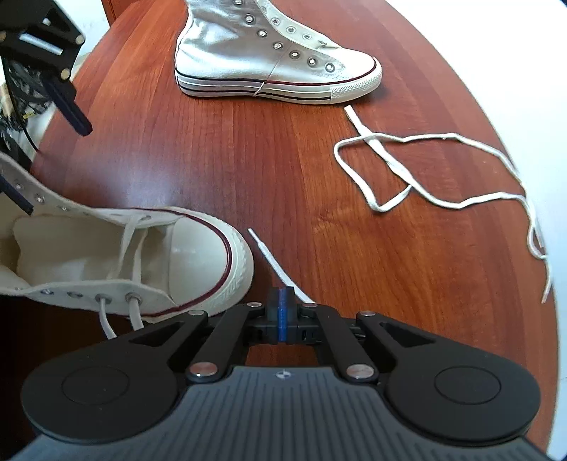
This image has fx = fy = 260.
From where the camera sits, does point <352, 20> lie nearer than point <295, 56>? (Y/N)
=> N
From where the camera sits, does point <225, 71> lie nearer than point <220, 301>? (Y/N)
=> N
From where the camera sits, does point <146, 340> lie nearer than point <235, 128>? (Y/N)
=> Y
